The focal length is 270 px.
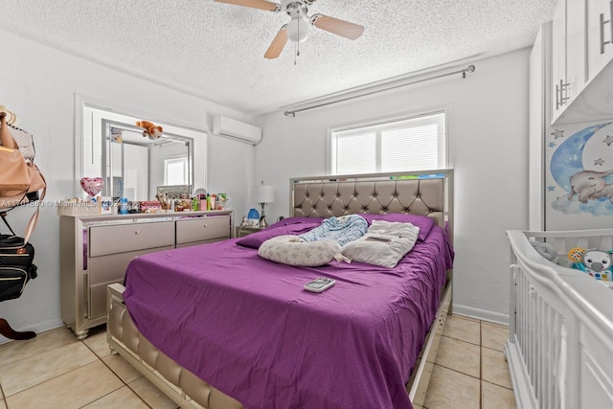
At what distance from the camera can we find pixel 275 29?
6.63 ft

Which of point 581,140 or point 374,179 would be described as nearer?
point 581,140

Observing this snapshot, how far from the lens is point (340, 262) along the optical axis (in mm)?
1529

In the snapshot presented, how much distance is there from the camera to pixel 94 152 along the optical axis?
2555mm

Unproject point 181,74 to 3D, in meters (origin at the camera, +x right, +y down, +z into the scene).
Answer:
(-1.27, -1.32, 2.75)

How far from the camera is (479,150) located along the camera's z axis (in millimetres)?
2471

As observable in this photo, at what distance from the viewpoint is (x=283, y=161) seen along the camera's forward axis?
3770 millimetres

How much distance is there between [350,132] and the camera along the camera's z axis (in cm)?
328

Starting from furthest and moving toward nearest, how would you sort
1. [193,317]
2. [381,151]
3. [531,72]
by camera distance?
[381,151] > [531,72] > [193,317]

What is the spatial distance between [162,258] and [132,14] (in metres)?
1.69

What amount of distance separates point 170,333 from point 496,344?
225cm

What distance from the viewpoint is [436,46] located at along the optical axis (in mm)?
2240

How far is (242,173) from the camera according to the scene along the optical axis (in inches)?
156

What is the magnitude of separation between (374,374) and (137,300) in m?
1.39

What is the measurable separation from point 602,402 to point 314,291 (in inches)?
29.9

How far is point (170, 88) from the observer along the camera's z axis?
310 cm

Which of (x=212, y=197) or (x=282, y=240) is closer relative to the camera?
(x=282, y=240)

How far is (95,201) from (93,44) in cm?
130

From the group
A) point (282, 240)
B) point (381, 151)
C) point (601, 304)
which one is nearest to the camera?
point (601, 304)

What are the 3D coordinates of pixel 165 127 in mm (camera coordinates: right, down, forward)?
(-1617, -877, 3098)

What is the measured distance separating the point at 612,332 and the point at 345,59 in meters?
2.55

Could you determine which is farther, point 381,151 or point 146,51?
point 381,151

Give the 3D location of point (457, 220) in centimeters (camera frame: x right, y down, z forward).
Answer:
(144, 16, 258)
